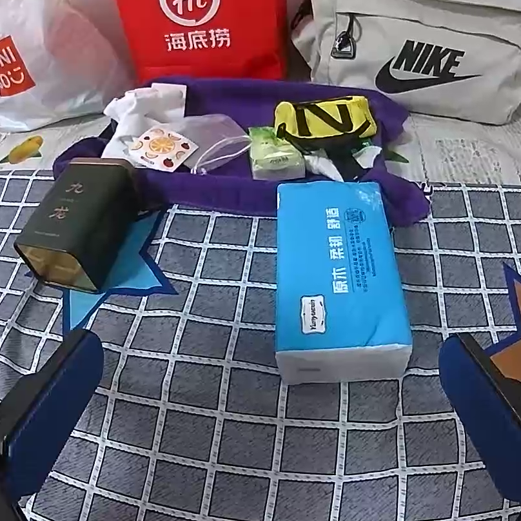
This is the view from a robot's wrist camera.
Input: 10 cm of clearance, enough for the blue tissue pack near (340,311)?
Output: yes
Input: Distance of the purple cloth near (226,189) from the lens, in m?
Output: Its depth is about 0.378 m.
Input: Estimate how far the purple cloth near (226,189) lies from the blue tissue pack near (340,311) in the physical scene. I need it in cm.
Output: Roughly 18.1 cm.
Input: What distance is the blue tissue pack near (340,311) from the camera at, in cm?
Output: Roughly 24.5 cm from the viewpoint.
